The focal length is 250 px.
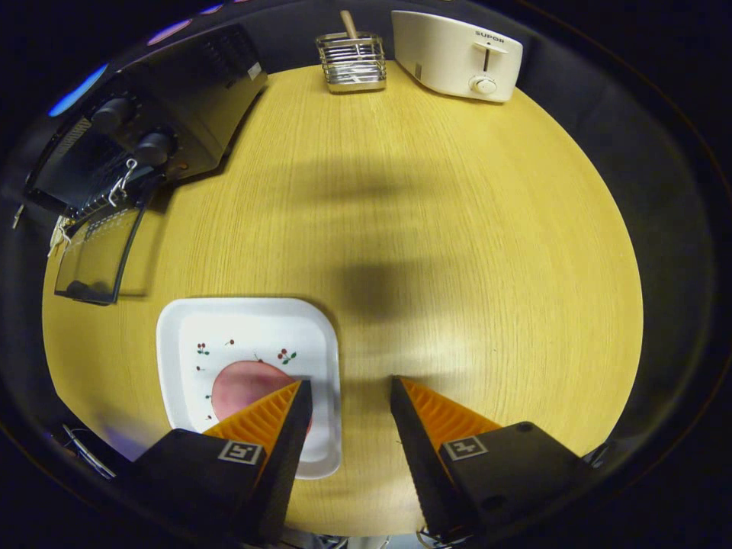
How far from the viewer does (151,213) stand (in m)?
0.208

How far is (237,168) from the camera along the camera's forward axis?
0.673ft

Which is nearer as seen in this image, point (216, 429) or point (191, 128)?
point (216, 429)

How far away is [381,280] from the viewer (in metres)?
0.176

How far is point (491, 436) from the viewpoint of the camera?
6.7 cm

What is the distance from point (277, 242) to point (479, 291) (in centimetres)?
15.9

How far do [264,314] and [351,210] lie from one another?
0.111 metres

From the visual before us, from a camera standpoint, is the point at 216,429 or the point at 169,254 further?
the point at 169,254

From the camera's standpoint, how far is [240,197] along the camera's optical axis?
0.650 feet

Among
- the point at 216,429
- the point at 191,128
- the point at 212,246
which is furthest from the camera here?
the point at 212,246

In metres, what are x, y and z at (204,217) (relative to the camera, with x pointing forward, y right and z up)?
(0.197, -0.152, 0.064)

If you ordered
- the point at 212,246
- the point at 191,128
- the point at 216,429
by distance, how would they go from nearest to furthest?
the point at 216,429 → the point at 191,128 → the point at 212,246

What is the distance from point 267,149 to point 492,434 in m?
0.294

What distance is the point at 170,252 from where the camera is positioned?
0.193m

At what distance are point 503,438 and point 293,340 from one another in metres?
0.147

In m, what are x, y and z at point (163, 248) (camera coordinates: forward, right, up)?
(0.194, -0.207, 0.033)

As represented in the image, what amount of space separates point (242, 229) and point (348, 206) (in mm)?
93

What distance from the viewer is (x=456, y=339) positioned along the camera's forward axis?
16.5 cm

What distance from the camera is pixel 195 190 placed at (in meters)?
0.205

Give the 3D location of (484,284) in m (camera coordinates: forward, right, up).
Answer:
(0.169, 0.087, -0.008)

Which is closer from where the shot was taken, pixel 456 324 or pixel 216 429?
pixel 216 429

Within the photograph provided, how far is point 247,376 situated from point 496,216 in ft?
0.780

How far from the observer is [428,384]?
16.0cm
